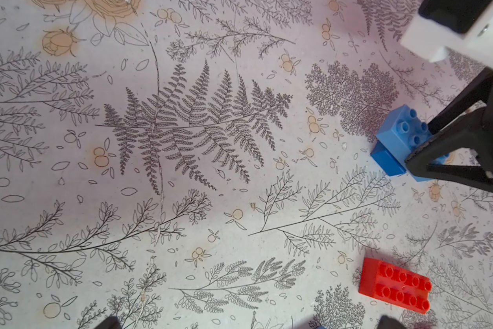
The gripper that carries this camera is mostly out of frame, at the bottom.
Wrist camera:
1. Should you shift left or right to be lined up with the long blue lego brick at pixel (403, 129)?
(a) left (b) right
(b)
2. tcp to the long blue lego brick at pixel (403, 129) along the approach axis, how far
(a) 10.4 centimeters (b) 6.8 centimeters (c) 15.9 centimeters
(c)
